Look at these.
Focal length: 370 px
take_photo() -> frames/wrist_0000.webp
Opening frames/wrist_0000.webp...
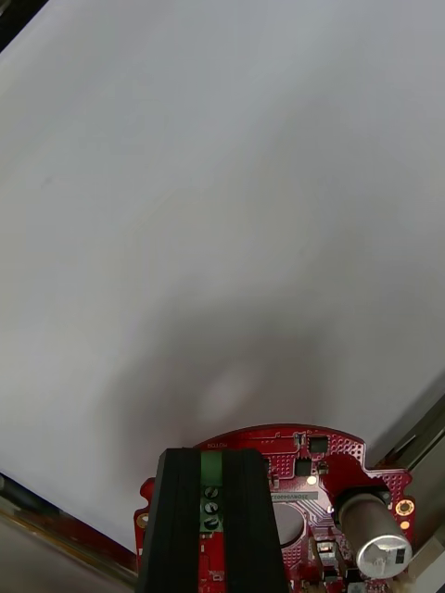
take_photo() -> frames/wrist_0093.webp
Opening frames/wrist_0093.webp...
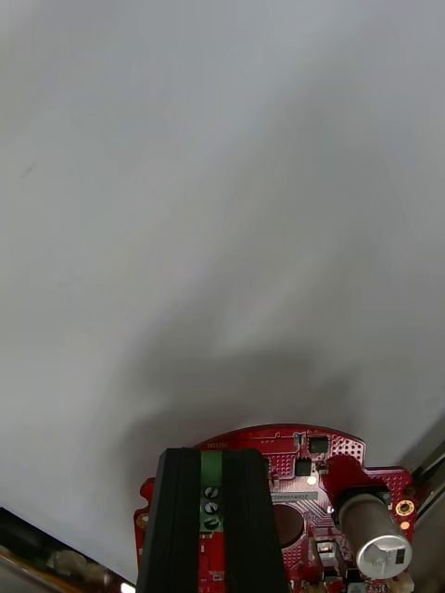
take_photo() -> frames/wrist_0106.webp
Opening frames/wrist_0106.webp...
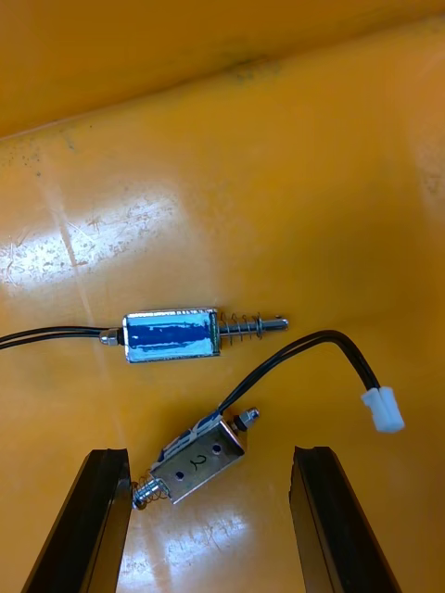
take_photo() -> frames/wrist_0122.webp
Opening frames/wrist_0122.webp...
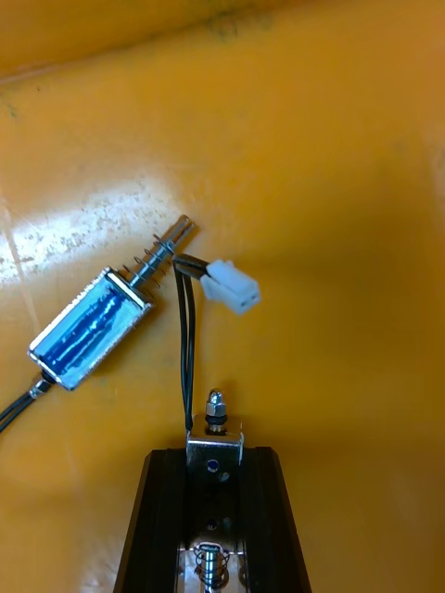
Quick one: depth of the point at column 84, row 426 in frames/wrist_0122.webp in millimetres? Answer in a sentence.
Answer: The point at column 84, row 426 in frames/wrist_0122.webp sits about 105 mm away.
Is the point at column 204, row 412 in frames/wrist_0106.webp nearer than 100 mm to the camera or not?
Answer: No
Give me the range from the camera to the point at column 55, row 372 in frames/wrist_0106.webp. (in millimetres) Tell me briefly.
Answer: About 131 mm.
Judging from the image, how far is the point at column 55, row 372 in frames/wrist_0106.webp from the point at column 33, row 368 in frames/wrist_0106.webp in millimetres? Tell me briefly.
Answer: About 8 mm.
